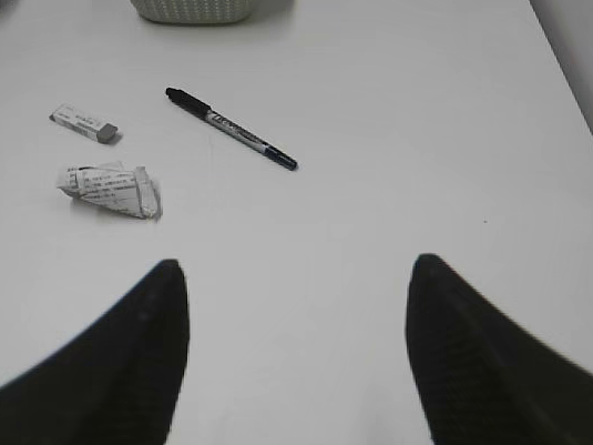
Operator: Tell me the distance from the viewpoint to the crumpled waste paper near (111,188). Give it in centimetres. Tell me briefly.
Robot: 38.7 centimeters or so.
Operator: Say the depth of the spot at (541,301). Give it in centimetres. Tell me briefly.
Robot: About 37.8 centimeters.
Operator: From the crumpled waste paper near (111,188), how far is the spot at (496,402) in centimetres? Tell me briefly.
Robot: Best guess: 35.1 centimeters.
Operator: Need to know the nearer one: the spot at (62,133) or the spot at (496,402). Tell me briefly.
Robot: The spot at (496,402), it seems.
Operator: Depth reading at the spot at (501,358) in centimetres? Answer in a sentence.
Robot: Its depth is about 8.1 centimeters.
